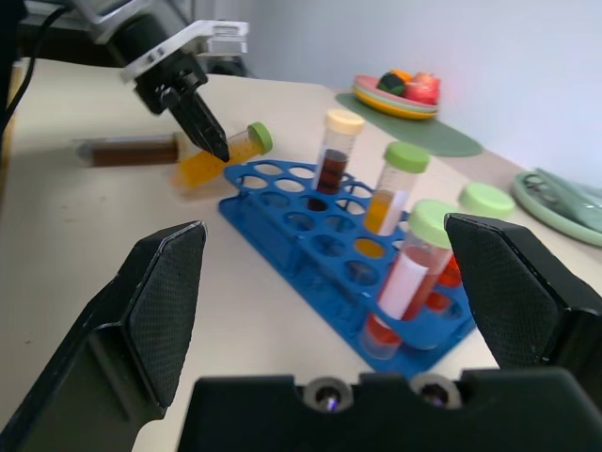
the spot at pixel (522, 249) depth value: 72 millimetres.
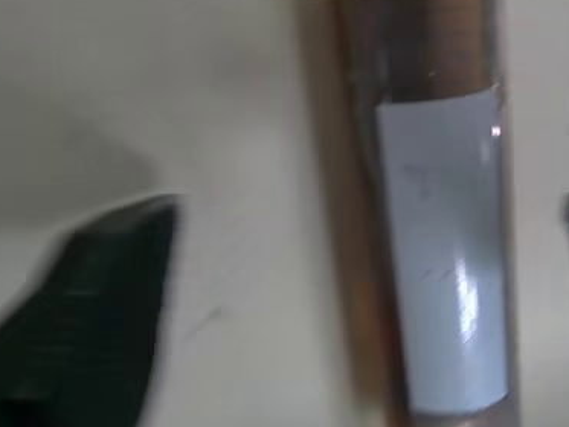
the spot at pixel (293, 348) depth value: 133 millimetres.
